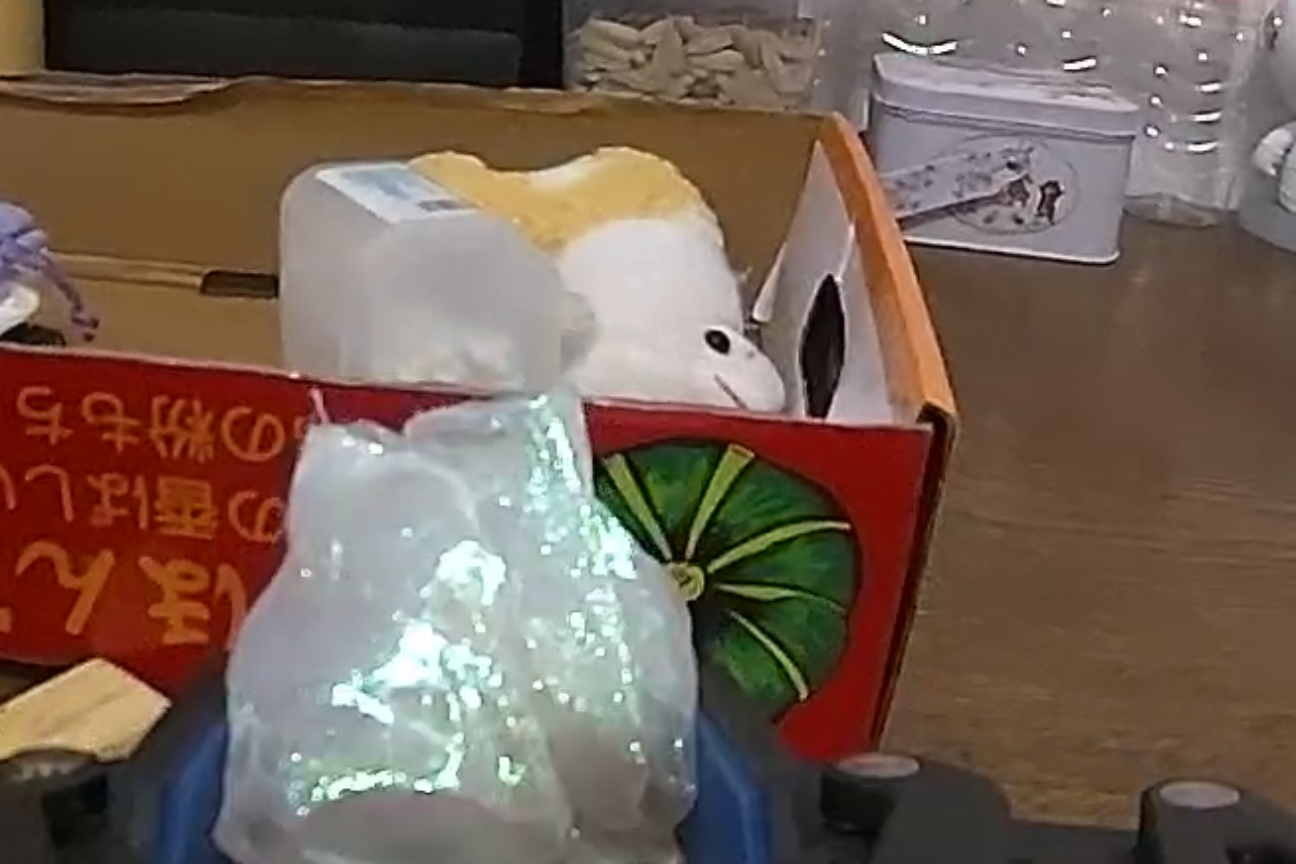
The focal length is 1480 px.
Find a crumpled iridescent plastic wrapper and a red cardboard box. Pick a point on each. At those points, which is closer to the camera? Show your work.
Crumpled iridescent plastic wrapper: at (464, 686), depth ≈ 11.9 cm
Red cardboard box: at (147, 518), depth ≈ 23.7 cm
Compare the depths: 11.9 < 23.7
Closer: crumpled iridescent plastic wrapper
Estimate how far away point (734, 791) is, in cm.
10.8
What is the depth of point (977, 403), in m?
0.406
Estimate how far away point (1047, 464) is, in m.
0.366
